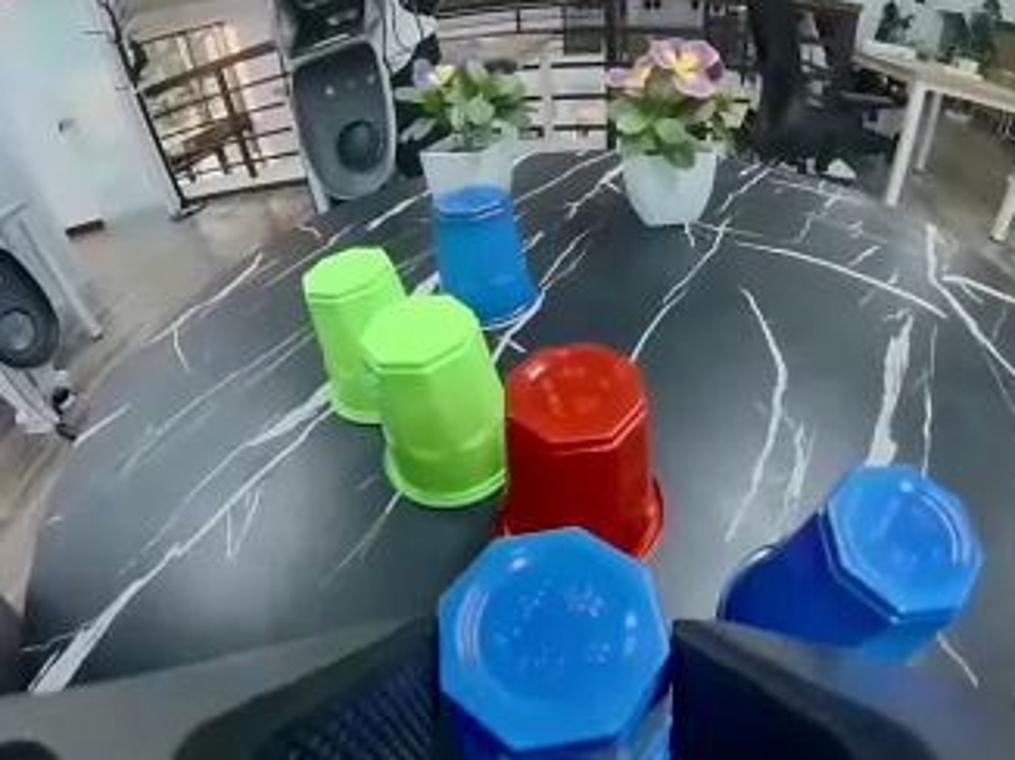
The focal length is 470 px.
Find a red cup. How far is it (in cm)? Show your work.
Position in the image: (580, 459)
Edges: (506, 446), (649, 453)
Apparent span = sqrt((649 - 506)^2 + (453 - 446)^2) = 143 px
Actual span ≈ 4.7 cm
Distance = focal length * actual span / apparent span = 470 * 4.7 / 143 = 15.4 cm
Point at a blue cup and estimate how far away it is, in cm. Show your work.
Position in the image: (477, 244)
Edges: (460, 192), (498, 323)
Apparent span = sqrt((498 - 460)^2 + (323 - 192)^2) = 136 px
Actual span ≈ 8.8 cm
Distance = focal length * actual span / apparent span = 470 * 8.8 / 136 = 30.4 cm
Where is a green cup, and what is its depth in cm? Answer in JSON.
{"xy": [428, 359], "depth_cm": 17.4}
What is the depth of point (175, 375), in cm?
30.4
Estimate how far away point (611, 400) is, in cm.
15.1
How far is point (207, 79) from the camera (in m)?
2.562
